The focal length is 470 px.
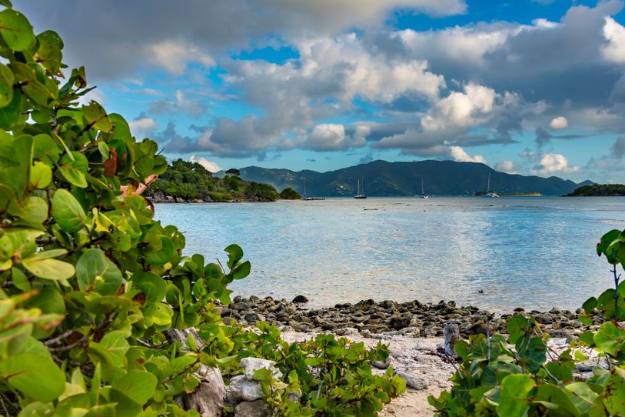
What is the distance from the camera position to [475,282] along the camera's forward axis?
707 inches

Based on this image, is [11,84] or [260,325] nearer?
[11,84]

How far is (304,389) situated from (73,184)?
337cm

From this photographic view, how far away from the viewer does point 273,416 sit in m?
3.52

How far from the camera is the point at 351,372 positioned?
4602mm

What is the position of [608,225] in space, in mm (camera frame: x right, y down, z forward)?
(31551, 1732, 47208)

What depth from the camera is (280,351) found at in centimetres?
478

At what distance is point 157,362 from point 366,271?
19133mm

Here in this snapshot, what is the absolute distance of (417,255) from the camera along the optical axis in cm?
2556

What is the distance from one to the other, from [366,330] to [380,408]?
21.7ft

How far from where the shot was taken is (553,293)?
1599 cm

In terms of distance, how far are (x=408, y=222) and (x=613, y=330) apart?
52.5m

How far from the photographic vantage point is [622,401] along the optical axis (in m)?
1.05

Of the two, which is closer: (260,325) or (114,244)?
(114,244)

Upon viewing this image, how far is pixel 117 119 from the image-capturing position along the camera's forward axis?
2088 millimetres

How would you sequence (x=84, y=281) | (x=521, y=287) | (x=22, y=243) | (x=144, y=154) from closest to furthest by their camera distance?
(x=22, y=243)
(x=84, y=281)
(x=144, y=154)
(x=521, y=287)

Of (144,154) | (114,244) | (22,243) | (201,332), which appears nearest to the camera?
(22,243)

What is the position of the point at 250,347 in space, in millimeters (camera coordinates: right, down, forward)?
(-617, 1409, 4743)

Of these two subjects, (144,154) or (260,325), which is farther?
(260,325)

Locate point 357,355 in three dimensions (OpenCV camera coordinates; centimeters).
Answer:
(46, 149, 465)

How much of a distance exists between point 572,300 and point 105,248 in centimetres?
1678

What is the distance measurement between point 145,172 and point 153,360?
845 mm

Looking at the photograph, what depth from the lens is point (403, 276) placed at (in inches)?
761
